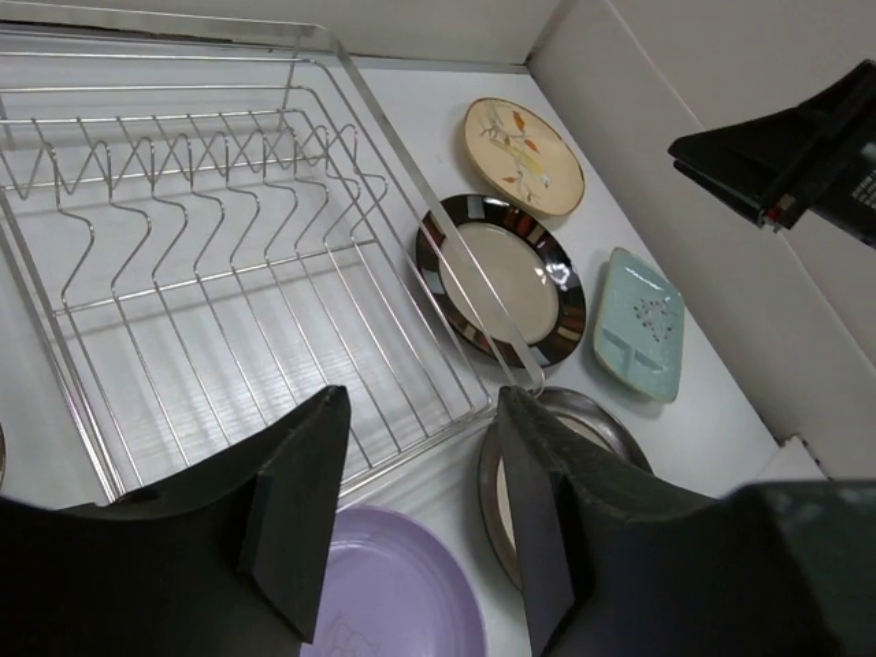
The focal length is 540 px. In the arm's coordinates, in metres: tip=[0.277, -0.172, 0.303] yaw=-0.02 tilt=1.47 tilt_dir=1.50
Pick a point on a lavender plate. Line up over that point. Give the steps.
Lavender plate: pixel (397, 591)
Going straight down, the gripper lands at: (243, 559)
Error right in the picture ~ 0.116 m
Error up in the picture ~ -0.014 m
Picture right, in the arm's axes = (cos(yaw), sin(yaw)) = (cos(-0.02), sin(-0.02)) = (1.000, -0.020)
Picture up, in the arm's axes = (-sin(yaw), cos(yaw)) = (0.020, 1.000)
Move = error right * picture right + error up * picture up = 0.116 * (1.000, -0.020) + (-0.014) * (0.020, 1.000) = (0.116, -0.016) m
Goal = tip + move = (0.277, -0.172) + (0.116, -0.016) = (0.393, -0.188) m
Length of the move = sqrt(0.116**2 + (-0.016)**2) = 0.117 m
Lined up to begin with (within 0.02 m)? 0.117 >= 0.02, so no
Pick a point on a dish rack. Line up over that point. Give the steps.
Dish rack: pixel (214, 197)
Going straight down, the gripper lands at: (243, 559)
Error right in the picture ~ -0.084 m
Error up in the picture ~ 0.300 m
Picture right, in the arm's axes = (cos(yaw), sin(yaw)) = (cos(-0.02), sin(-0.02)) = (1.000, -0.020)
Picture up, in the arm's axes = (-sin(yaw), cos(yaw)) = (0.020, 1.000)
Move = error right * picture right + error up * picture up = -0.084 * (1.000, -0.020) + 0.300 * (0.020, 1.000) = (-0.078, 0.302) m
Goal = tip + move = (0.277, -0.172) + (-0.078, 0.302) = (0.199, 0.130) m
Length of the move = sqrt((-0.078)**2 + 0.302**2) = 0.312 m
Lined up to begin with (within 0.02 m)? 0.312 >= 0.02, so no
